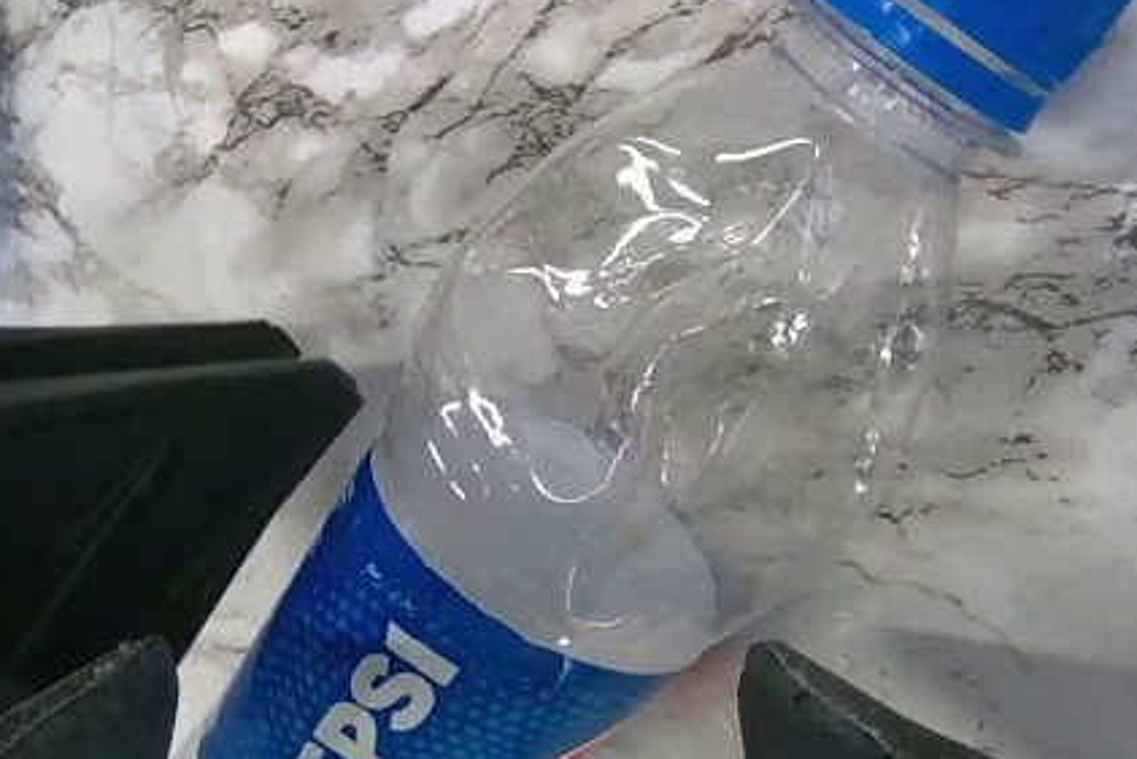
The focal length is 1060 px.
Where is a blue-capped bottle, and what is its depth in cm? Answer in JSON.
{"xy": [663, 376], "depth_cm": 12.6}
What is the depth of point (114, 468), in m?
0.177
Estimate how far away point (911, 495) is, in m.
0.150
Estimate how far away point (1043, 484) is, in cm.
13.7
